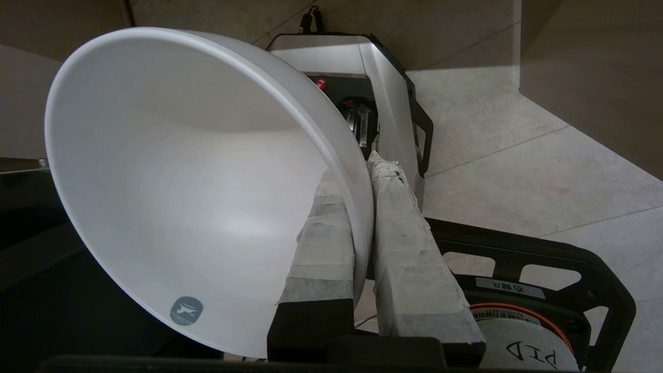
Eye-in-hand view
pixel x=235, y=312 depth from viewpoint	16.2 centimetres
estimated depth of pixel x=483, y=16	94.7 centimetres
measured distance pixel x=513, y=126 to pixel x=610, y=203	40.2 centimetres
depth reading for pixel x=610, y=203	105.8 centimetres
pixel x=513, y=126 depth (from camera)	104.4 centimetres
